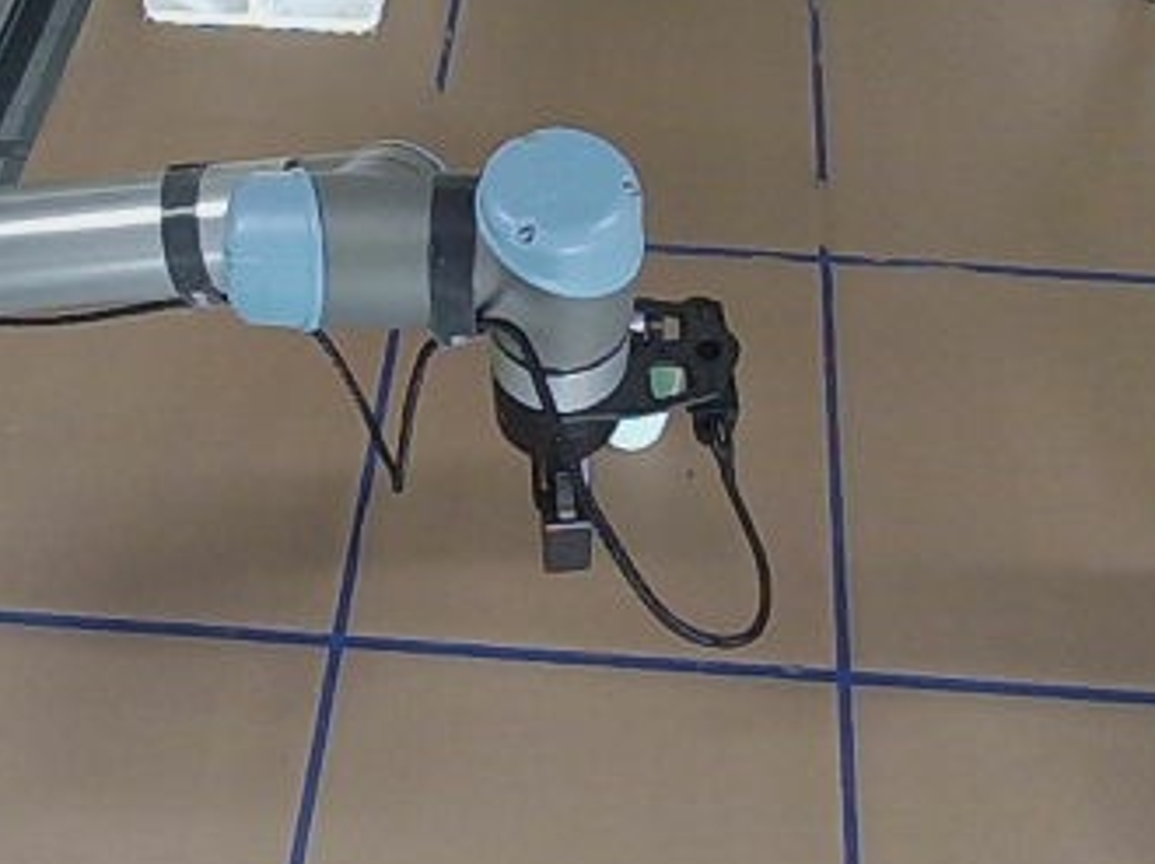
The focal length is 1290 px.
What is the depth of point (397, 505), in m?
1.09
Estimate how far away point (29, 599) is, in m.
1.04
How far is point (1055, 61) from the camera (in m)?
1.40
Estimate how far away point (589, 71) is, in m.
1.39
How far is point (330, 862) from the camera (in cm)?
93.2
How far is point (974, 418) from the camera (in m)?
1.14
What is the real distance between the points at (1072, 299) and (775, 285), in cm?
28.0
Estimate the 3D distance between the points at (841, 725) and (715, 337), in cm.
42.7
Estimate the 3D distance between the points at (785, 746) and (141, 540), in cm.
54.6
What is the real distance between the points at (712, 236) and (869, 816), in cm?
54.2
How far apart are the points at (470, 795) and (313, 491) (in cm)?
28.7
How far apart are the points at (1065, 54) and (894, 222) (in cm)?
31.8
